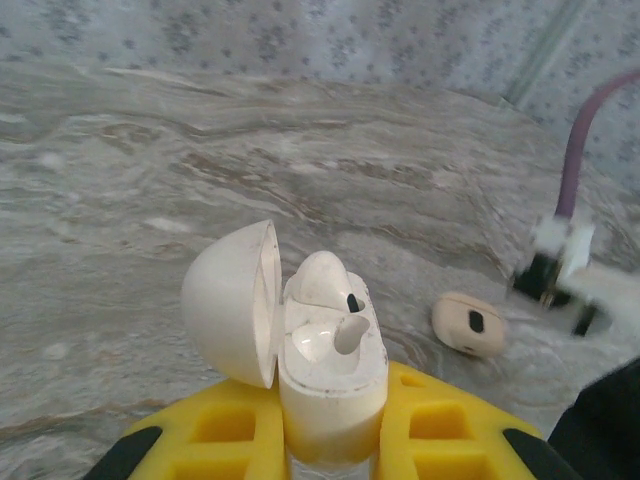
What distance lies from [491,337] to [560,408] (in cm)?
7.2

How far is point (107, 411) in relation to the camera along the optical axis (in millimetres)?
198

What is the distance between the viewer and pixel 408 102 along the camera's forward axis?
0.609 m

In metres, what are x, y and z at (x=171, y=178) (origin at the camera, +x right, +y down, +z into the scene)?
(-0.124, -0.052, 0.332)

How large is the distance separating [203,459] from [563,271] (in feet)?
0.544

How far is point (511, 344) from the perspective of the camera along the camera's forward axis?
0.314 meters

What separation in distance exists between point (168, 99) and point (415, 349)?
35.2cm

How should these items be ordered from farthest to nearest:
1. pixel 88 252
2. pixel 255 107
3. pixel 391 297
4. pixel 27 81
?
pixel 255 107 → pixel 27 81 → pixel 391 297 → pixel 88 252

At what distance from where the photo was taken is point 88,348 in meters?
0.216

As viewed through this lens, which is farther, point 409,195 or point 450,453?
point 409,195

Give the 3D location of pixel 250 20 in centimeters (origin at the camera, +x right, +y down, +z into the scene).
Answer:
(-8.3, -27.0, 47.9)

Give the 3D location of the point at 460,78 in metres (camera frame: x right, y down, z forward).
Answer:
(0.262, -0.297, 0.717)

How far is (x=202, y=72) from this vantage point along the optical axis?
1.574ft

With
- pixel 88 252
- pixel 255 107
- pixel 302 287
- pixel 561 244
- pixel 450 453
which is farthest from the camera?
pixel 255 107

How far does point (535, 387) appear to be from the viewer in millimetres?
291

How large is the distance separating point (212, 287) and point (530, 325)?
1.125ft

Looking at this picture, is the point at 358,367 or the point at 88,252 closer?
the point at 358,367

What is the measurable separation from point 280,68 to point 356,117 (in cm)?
12.9

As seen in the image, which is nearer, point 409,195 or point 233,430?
point 233,430

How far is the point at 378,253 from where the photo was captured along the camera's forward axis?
0.344 meters

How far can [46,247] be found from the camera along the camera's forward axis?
9.91 inches

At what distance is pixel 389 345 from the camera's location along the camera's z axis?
279 mm
